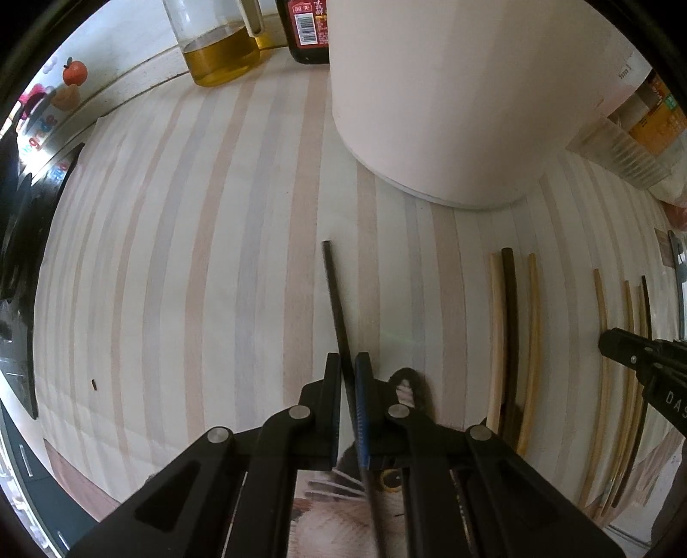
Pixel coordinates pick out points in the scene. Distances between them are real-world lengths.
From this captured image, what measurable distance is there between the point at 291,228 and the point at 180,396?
0.126m

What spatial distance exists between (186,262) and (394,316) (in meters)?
0.131

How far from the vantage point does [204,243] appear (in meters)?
0.143

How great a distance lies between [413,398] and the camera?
133mm

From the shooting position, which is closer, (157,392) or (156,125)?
(157,392)

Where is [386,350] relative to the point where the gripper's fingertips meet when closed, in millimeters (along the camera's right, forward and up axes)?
(23, 6, 7)

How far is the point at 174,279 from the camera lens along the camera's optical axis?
0.460 feet

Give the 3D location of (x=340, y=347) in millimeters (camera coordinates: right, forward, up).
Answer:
(-2, 135, -26)

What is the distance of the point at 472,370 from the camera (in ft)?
0.440

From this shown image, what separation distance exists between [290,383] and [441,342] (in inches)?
3.41

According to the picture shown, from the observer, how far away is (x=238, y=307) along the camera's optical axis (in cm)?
14.0

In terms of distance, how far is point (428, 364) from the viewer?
0.135m

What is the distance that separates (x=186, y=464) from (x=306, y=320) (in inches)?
3.84

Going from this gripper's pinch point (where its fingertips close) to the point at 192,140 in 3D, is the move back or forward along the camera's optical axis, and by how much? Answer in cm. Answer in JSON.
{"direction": "forward", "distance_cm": 2.6}

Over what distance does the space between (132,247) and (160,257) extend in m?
0.037

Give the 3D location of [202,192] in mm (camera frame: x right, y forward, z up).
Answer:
(-96, 147, 72)

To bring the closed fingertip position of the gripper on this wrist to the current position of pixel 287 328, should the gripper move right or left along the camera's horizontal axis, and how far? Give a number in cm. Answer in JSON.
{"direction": "left", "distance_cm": 3.0}

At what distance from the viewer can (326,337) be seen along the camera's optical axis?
13.7 cm

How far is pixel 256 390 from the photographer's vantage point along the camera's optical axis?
0.135m

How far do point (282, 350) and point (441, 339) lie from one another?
88mm

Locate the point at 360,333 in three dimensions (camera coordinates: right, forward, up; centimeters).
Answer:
(0.9, 13.7, -1.8)

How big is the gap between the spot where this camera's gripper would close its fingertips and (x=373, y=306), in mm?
36

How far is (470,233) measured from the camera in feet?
0.478
